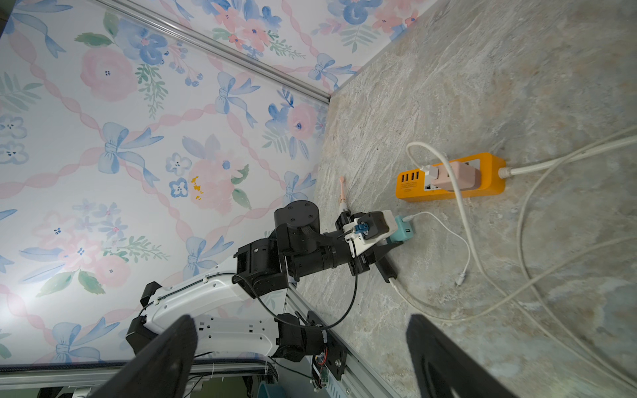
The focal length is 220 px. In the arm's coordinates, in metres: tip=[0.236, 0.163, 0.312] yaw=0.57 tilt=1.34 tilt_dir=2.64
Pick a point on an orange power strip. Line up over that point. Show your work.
Orange power strip: at (412, 191)
Spot straight below the gripper: (599, 343)
Gap right in the image ≈ -0.113 m
Gap up in the image ≈ 0.216 m
Image right, in the arm's axes = (cos(yaw), sin(yaw)) = (cos(0.57), sin(0.57)) = (0.842, 0.540)
Image up, in the arm's axes = (-sin(yaw), cos(yaw)) = (-0.540, 0.842)
Move = gap right × image right + gap up × image up = -0.113 × (0.842, 0.540) + 0.216 × (-0.540, 0.842) = (-0.212, 0.121) m
New position = tip + move = (0.236, 0.163) + (-0.212, 0.121) = (0.024, 0.284) m
Distance to move = √((-0.212)² + 0.121²) = 0.244 m
Already lined up (within 0.02 m)? 0.244 ≥ 0.02, so no
